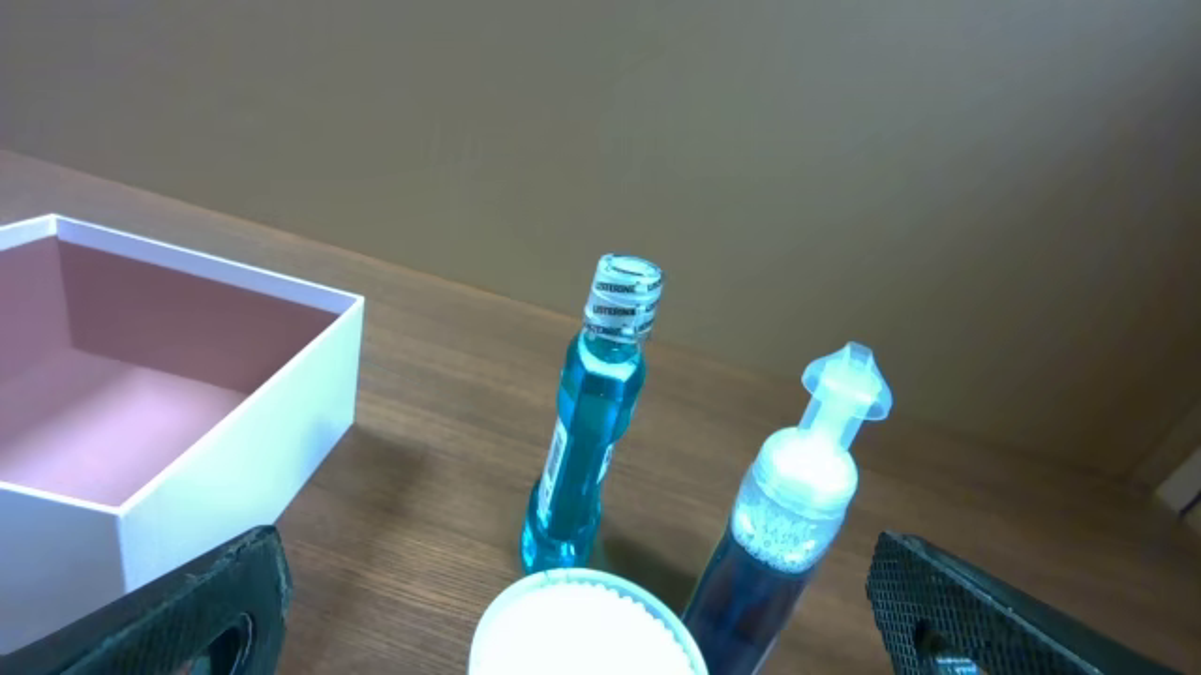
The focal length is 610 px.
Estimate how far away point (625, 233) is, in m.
0.603
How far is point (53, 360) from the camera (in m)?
0.377
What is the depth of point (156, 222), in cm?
59.2
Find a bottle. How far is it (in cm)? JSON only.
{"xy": [802, 477], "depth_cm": 24.4}
